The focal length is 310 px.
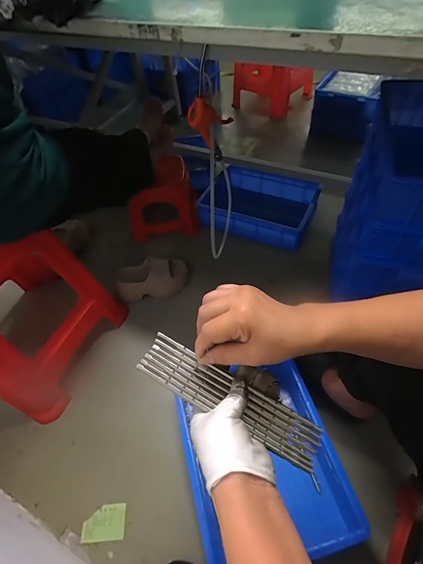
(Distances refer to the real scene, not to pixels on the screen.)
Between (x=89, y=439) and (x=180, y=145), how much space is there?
3.852 ft

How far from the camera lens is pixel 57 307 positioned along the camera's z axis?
92.2 centimetres

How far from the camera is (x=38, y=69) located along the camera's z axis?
159.4 centimetres

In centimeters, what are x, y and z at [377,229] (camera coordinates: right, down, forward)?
(32.4, -10.3, 60.6)

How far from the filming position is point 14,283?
1.081 metres

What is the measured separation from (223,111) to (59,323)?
184.8 centimetres

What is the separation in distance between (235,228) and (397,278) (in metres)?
0.604

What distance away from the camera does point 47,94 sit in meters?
1.731

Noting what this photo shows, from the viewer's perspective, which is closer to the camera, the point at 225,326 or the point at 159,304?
the point at 225,326

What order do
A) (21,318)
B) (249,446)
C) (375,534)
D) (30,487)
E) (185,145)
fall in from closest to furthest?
(249,446) < (375,534) < (30,487) < (21,318) < (185,145)

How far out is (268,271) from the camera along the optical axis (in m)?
1.015

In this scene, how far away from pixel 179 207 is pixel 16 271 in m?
0.591

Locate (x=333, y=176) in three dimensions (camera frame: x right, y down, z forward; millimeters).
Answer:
(441, -381, 1120)

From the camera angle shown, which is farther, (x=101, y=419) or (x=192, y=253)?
(x=192, y=253)

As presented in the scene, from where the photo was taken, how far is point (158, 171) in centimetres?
112.0

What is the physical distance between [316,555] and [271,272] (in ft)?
2.275

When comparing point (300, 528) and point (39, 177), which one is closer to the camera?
point (39, 177)

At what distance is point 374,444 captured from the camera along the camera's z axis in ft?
2.355

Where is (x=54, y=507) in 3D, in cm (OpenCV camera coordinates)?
(-35.6, 51.2, 70.6)

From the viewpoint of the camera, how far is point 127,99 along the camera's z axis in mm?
1769

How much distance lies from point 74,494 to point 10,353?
1.187ft

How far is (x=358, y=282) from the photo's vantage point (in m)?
0.727

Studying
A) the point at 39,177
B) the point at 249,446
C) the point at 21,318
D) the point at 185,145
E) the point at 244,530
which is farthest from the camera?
the point at 185,145
